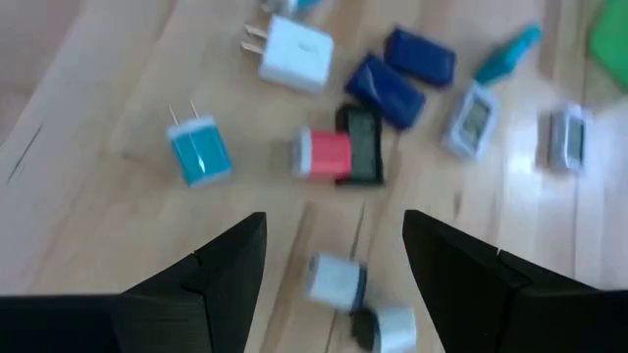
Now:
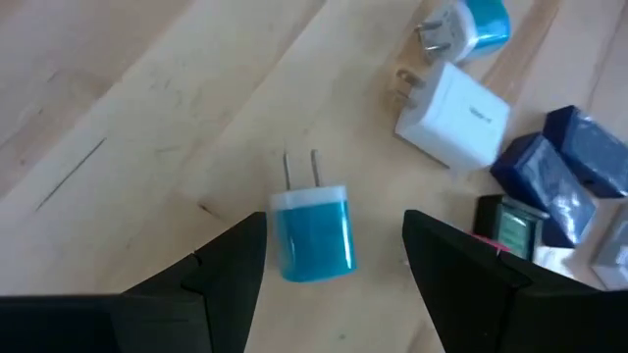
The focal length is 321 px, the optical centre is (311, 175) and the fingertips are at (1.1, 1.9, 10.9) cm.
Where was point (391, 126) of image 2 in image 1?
[255, 73]
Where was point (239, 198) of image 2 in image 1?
[150, 144]
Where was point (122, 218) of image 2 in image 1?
[68, 177]
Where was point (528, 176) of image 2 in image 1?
[363, 85]
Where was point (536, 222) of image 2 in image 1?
[379, 118]
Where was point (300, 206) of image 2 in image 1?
[185, 134]
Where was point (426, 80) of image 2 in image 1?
[266, 33]
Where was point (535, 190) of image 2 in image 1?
[371, 95]
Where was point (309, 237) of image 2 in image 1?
[195, 152]
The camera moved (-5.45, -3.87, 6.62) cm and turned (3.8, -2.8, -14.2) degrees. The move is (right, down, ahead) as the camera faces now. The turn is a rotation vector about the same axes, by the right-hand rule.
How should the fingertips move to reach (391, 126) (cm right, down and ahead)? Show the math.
Match in image 1: (255, 73)
Lens distortion: small
Corrected for the turn = (255, 73) rotated by (-3.8, 2.8, 14.2) degrees = (295, 88)
Disparity in x = 295 - 391 = -96 px
Pixels from centre = 295 - 311 = -16 px
Depth = (focal length · move right - pixels from centre · move ahead) / disparity = (321 · (-5.45) - (-16) · 6.62) / (-96) = (-1749.45 - (-105.92)) / (-96) = -1643.53 / (-96) = 17.1 cm
Right of the camera = (x - centre x) · depth / focal length = (391 - 311) · 17.1 / 321 = 4.3 cm
Down from the camera = (y - centre y) · depth / focal length = (126 - 175) · 17.1 / 321 = -2.6 cm
From the fingertips = (right, down, depth) - fingertips = (4.3, -2.6, 17.1) - (1.1, 1.9, 10.9) = (3.2, -4.5, 6.2) cm
Is that point where the fingertips would close? no
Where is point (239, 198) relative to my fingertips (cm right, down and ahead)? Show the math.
Match in image 1: (150, 144)
Lens distortion: small
Corrected for the turn = (150, 144) rotated by (-3.8, 2.8, 14.2) degrees = (180, 130)
Disparity in y = 130 - 198 = -68 px
Pixels from centre = 130 - 175 = -45 px
Depth = (focal length · move down - pixels from centre · move ahead) / disparity = (321 · (-3.87) - (-45) · 6.62) / (-68) = (-1242.27 - (-297.9)) / (-68) = -944.37 / (-68) = 13.9 cm
Right of the camera = (x - centre x) · depth / focal length = (239 - 311) · 13.9 / 321 = -3.1 cm
Down from the camera = (y - centre y) · depth / focal length = (198 - 175) · 13.9 / 321 = 1.0 cm
From the fingertips = (right, down, depth) - fingertips = (-3.1, 1.0, 13.9) - (1.1, 1.9, 10.9) = (-4.2, -0.9, 3.0) cm
Is that point where the fingertips would close? no
